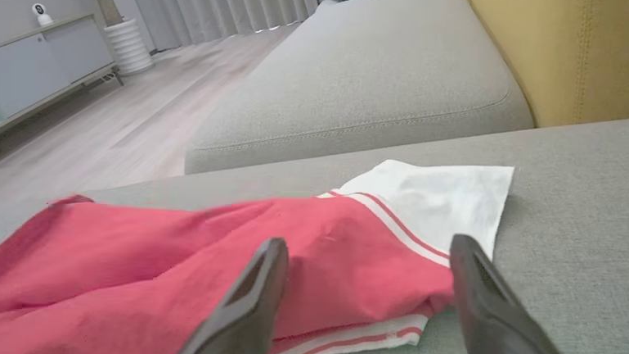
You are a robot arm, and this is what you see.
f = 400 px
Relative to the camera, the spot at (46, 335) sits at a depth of 7.6 in.
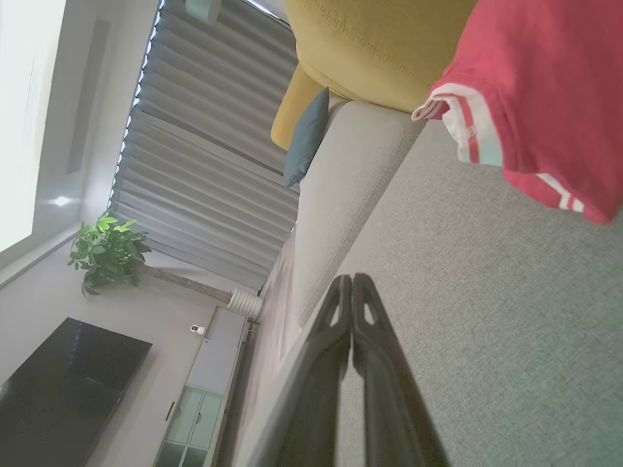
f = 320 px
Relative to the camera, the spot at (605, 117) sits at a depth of 4.1 in.
